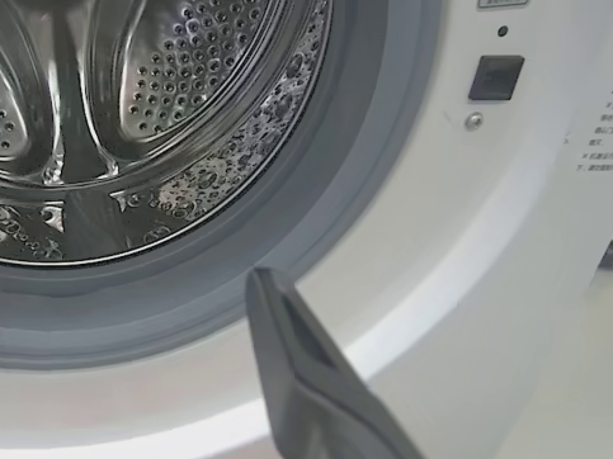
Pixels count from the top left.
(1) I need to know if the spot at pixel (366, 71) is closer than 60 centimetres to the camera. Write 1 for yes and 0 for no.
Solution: 1
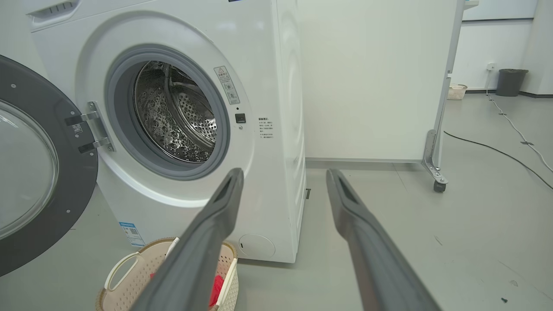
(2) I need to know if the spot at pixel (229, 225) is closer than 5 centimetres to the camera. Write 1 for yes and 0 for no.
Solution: 0
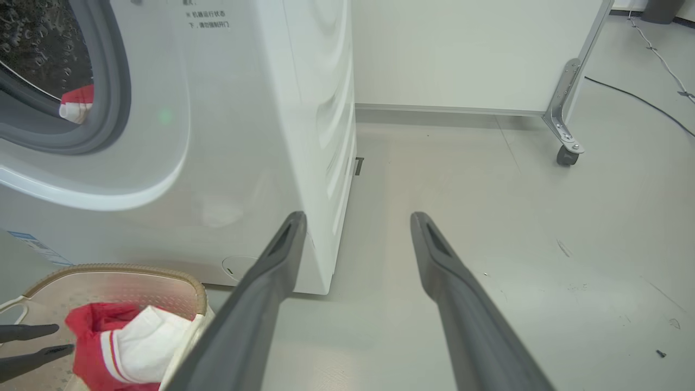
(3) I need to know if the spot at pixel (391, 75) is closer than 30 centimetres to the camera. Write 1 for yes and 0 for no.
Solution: 0
